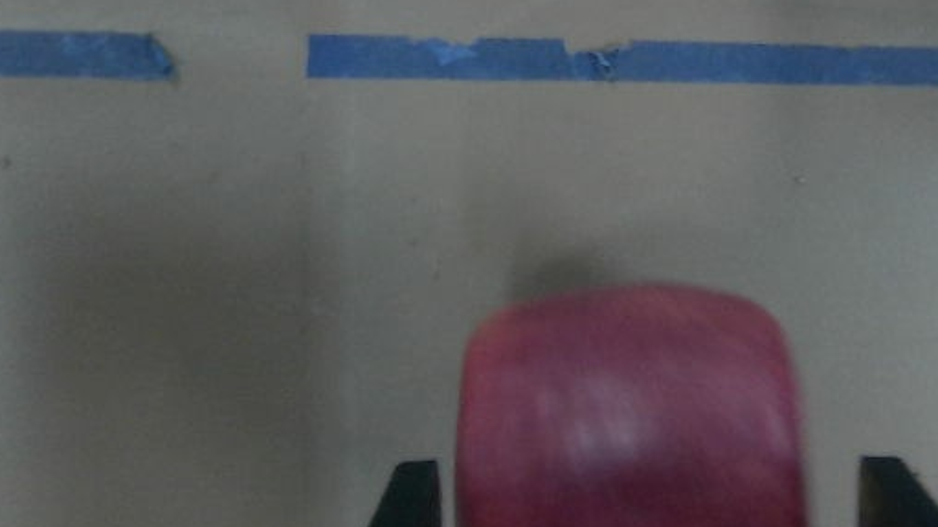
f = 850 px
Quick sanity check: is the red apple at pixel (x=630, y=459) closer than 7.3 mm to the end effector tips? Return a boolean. false
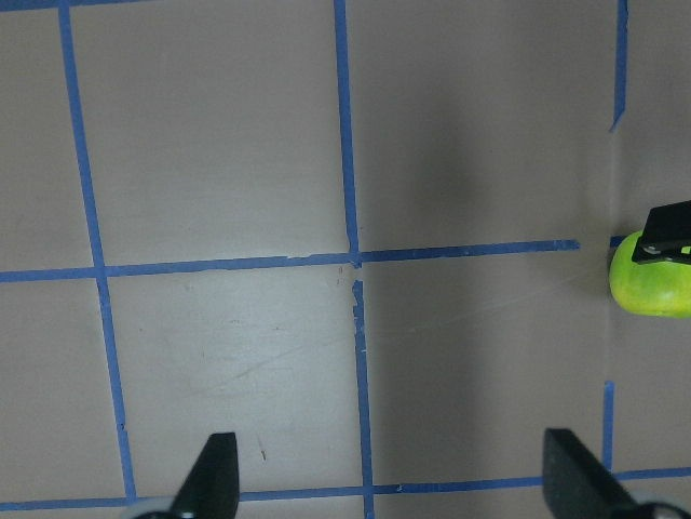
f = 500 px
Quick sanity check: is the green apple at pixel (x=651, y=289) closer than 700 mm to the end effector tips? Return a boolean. true
